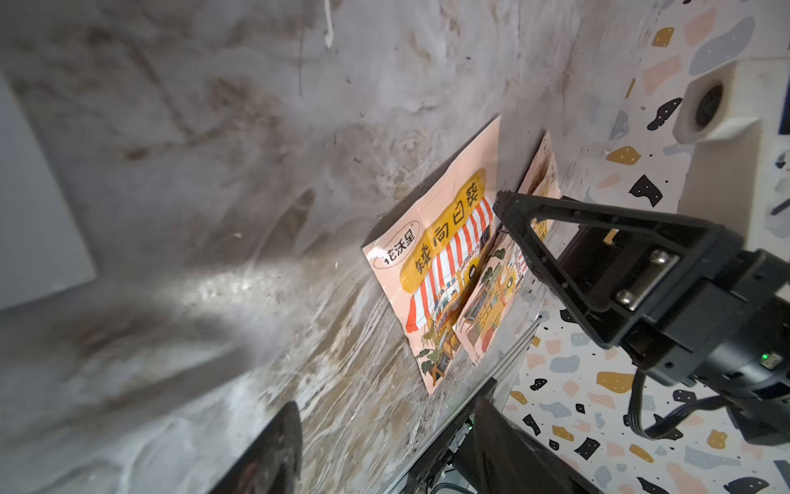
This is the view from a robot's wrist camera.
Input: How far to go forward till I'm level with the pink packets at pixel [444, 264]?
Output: Around 9.4 centimeters forward.
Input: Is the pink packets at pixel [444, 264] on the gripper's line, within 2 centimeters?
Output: No
